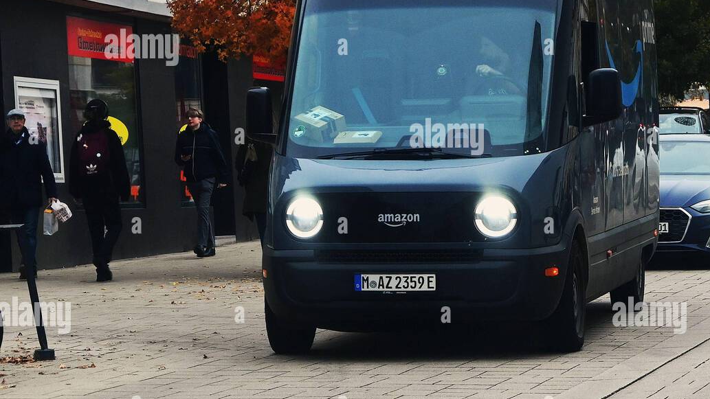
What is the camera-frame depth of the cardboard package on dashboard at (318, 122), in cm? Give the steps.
Edge pixels: (293, 126), (345, 126)
True size parallel to the image plane ≈ 35.1 cm
Apparent size = 345 - 293 = 52 px
Focal length ≈ 1600 px
Distance from the camera = focal length * true size / apparent size = 1600 * 35.1 / 52 = 1080.0 cm
